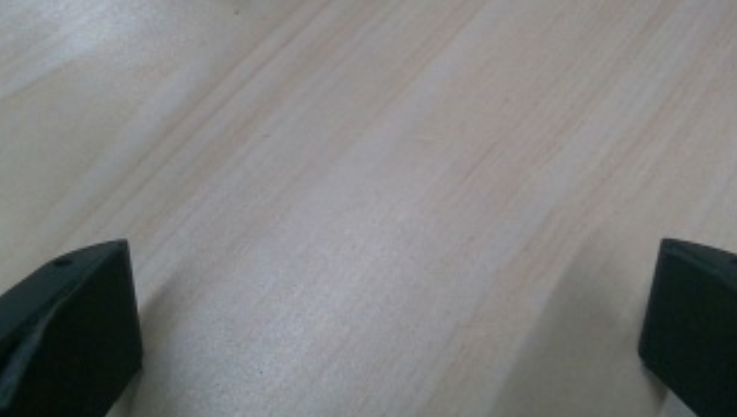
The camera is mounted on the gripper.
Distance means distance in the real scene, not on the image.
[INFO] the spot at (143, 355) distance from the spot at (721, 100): 17 centimeters
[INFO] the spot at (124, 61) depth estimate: 15 centimeters
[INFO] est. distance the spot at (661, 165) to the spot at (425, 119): 6 centimeters
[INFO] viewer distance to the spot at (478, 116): 15 centimeters
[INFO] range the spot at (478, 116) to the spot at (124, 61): 11 centimeters
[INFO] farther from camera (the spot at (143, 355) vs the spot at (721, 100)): the spot at (721, 100)
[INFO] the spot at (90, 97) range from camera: 15 centimeters
